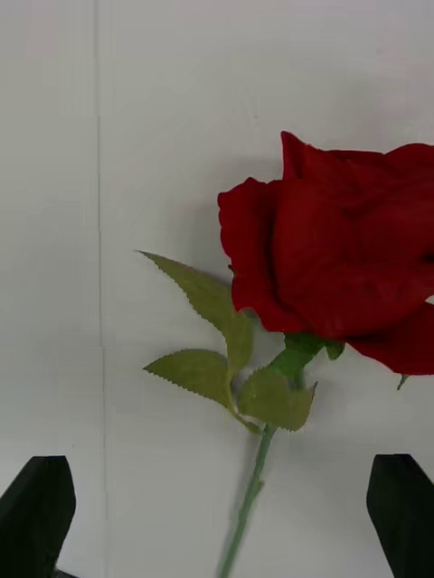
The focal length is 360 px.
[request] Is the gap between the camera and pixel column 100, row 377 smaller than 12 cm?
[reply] No
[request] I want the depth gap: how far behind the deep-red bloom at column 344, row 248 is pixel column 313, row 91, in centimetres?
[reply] 3.9 cm
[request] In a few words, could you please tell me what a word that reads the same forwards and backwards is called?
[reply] It is called a palindrome.
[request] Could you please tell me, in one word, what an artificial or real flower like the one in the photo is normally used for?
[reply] Decoration
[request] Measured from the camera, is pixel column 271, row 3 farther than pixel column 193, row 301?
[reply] No
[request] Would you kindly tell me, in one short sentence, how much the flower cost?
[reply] I'm sorry, but I can't tell its price from the photo.
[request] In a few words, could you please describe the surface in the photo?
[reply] A plain, pale surface with a thin seam
